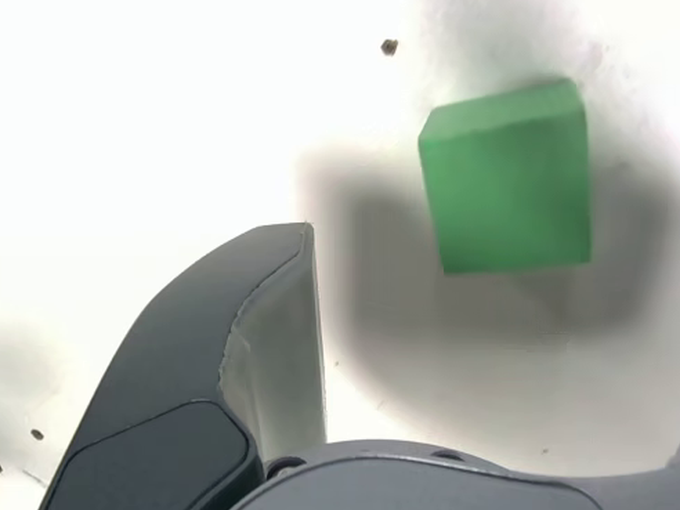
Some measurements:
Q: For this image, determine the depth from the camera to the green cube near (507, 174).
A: 5.5 inches.
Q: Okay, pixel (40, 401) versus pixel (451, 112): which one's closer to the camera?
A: Pixel (451, 112).
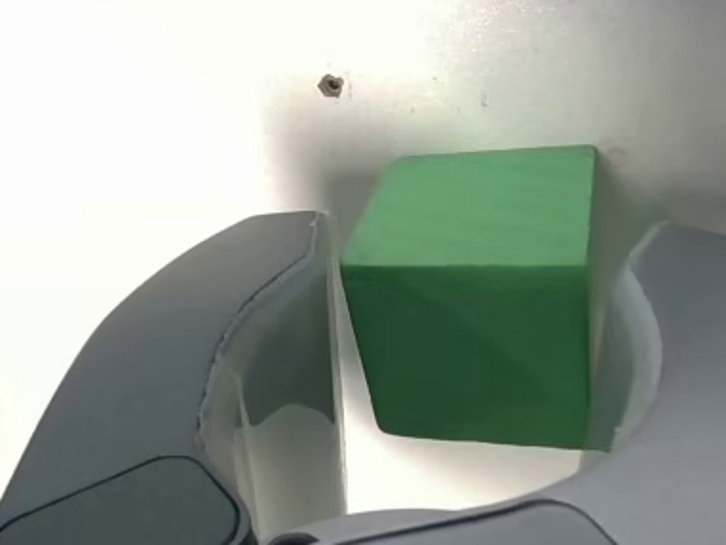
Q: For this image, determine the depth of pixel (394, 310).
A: 4.7 inches.
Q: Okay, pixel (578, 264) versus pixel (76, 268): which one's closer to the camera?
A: Pixel (578, 264).
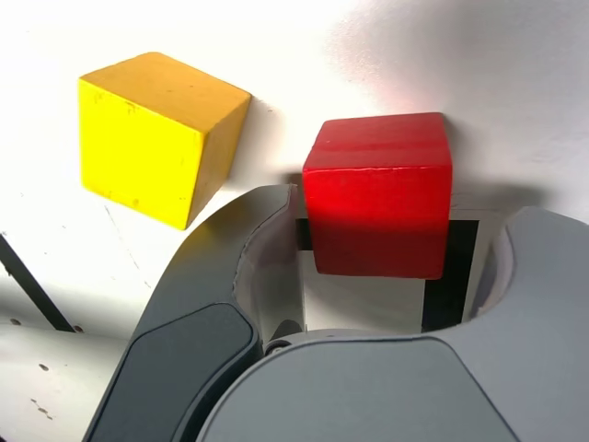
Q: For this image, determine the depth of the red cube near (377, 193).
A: 3.9 inches.
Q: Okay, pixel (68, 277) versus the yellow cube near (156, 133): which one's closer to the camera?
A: The yellow cube near (156, 133).
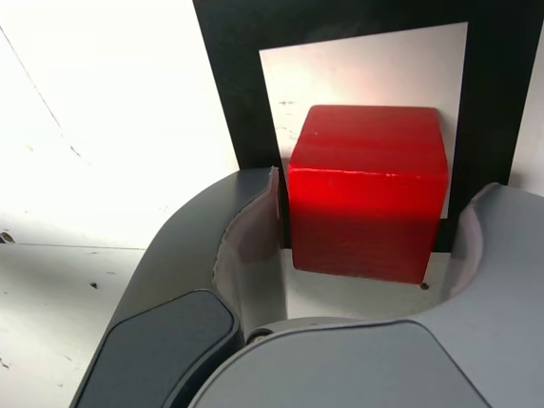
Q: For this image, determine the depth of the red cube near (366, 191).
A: 3.8 inches.
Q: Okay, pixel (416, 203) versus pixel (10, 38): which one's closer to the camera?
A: Pixel (416, 203).
